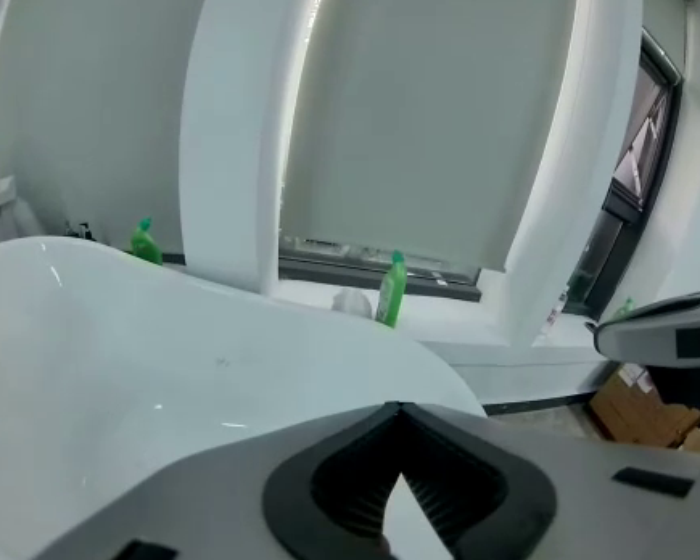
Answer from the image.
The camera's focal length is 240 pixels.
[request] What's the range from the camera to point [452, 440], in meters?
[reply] 0.069 m
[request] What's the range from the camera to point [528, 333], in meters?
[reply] 0.660 m
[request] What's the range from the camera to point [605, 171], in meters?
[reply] 0.408 m
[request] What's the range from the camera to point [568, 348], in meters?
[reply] 0.706 m
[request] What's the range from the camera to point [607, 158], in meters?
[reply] 0.391 m
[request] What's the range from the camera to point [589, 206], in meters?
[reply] 0.458 m
